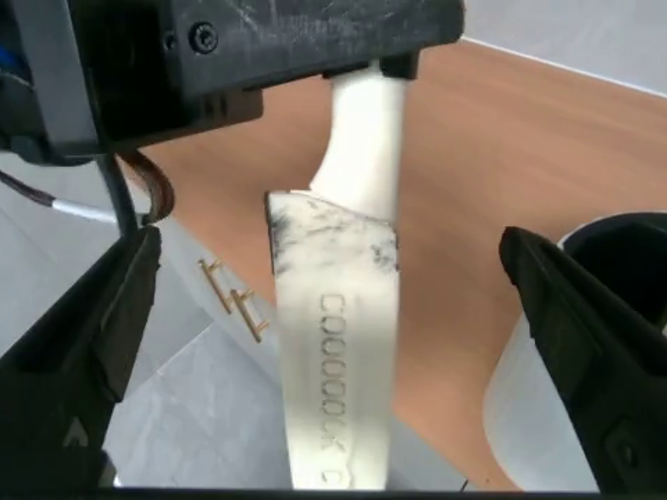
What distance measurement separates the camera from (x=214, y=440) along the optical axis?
1.285m

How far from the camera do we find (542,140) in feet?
2.260

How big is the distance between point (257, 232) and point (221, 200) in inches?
3.82

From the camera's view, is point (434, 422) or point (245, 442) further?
point (245, 442)

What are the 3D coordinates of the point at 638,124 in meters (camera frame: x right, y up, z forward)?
(0.437, 0.181, 0.689)

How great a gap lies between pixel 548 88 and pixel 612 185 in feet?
0.780

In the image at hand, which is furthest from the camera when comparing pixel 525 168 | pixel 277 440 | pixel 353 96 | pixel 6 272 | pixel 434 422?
pixel 277 440

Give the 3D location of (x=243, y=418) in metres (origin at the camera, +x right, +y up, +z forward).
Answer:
(-0.263, -0.490, 1.307)

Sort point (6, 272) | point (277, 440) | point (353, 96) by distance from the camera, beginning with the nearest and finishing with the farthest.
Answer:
point (353, 96) → point (6, 272) → point (277, 440)

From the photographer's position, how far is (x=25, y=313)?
0.928 metres

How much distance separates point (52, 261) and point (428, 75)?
83.8 cm

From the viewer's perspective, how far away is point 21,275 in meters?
0.886

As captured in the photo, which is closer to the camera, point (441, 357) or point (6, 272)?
point (441, 357)

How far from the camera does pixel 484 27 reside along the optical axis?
0.817 metres

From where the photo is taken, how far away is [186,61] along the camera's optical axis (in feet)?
0.392

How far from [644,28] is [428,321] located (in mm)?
520

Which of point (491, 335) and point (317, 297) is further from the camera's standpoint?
point (491, 335)

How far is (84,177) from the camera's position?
35.34 inches

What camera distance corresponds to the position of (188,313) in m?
1.289

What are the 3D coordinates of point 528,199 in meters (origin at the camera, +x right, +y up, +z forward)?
(0.253, 0.066, 0.616)

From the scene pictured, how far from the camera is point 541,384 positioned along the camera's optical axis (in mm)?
317

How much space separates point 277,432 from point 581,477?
1061mm

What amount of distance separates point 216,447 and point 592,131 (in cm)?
117.5
